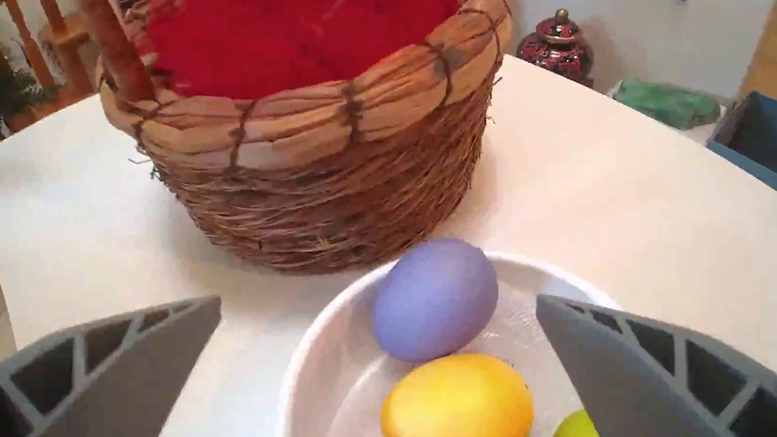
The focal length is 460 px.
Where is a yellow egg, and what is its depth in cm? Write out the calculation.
Pixel: (457, 413)
Opposite edges: (382, 433), (529, 393)
Size in pixels = √((529 − 382)² + (433 − 393)²) = 152 px
Real size ≈ 5.2 cm
Depth = focal length × real size / size in pixels = 460 × 5.2 / 152 = 15.7 cm
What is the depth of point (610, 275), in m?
0.249
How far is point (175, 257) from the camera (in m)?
0.278
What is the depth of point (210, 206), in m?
0.222
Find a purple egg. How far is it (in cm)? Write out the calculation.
Pixel: (436, 298)
Opposite edges: (390, 355), (478, 248)
Size in pixels = √((478 − 390)² + (355 − 248)²) = 139 px
Real size ≈ 5.2 cm
Depth = focal length × real size / size in pixels = 460 × 5.2 / 139 = 17.2 cm
